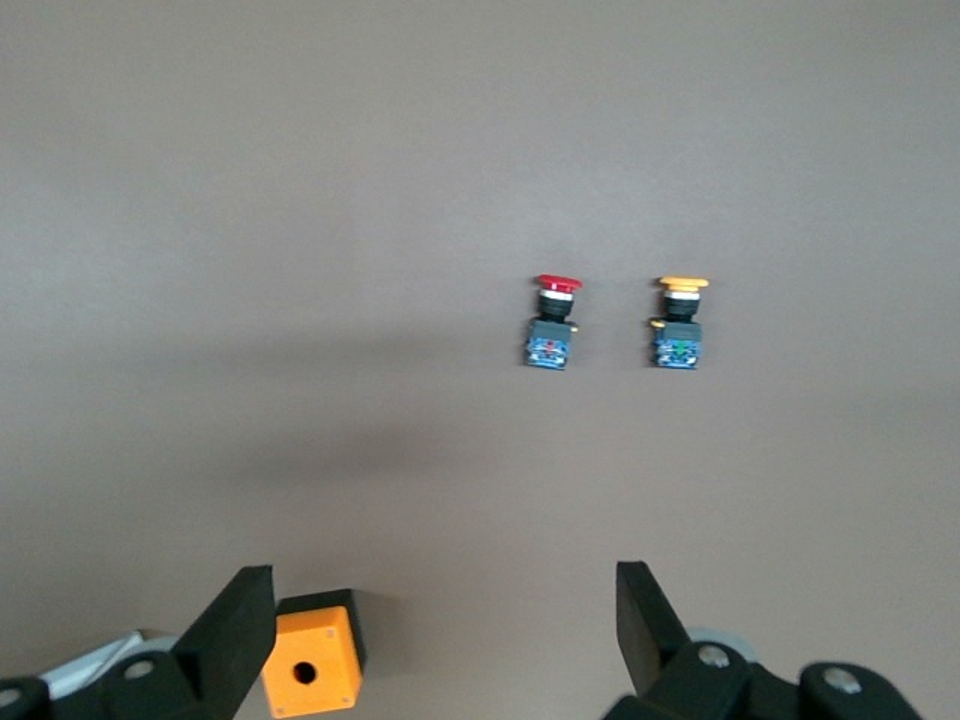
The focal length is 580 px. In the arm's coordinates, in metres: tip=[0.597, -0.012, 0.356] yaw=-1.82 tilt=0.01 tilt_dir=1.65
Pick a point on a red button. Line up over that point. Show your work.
Red button: at (552, 323)
Going straight down, the gripper lands at: (473, 380)
Error right in the picture ≈ 0.067 m
Error up in the picture ≈ 0.052 m
Picture right, in the arm's axes = (cos(yaw), sin(yaw)) = (cos(-1.82), sin(-1.82)) = (-0.247, -0.969)
Picture up, in the arm's axes = (-sin(yaw), cos(yaw)) = (0.969, -0.247)
Move = error right × picture right + error up × picture up = 0.067 × (-0.247, -0.969) + 0.052 × (0.969, -0.247) = (0.034, -0.078) m
New position = tip + move = (0.597, -0.012) + (0.034, -0.078) = (0.631, -0.090) m
Distance to move = √(0.034² + (-0.078)²) = 0.085 m
Lined up already (within 0.02 m)? 0.085 ≥ 0.02, so no
